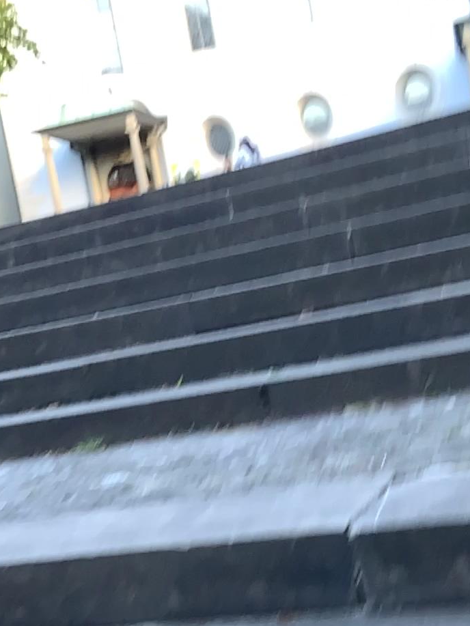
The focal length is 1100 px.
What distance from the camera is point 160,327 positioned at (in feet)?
14.1

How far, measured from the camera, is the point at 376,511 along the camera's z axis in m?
1.86

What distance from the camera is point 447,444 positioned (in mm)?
2623

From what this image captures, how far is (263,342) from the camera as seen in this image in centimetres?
383

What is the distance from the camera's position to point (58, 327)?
4.65 meters

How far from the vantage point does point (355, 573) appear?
5.77 ft

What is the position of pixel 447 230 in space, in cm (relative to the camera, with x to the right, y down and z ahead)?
(81, -32, 422)

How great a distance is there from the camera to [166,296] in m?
4.54

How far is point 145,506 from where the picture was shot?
2442 mm

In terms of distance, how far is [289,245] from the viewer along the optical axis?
4.65m
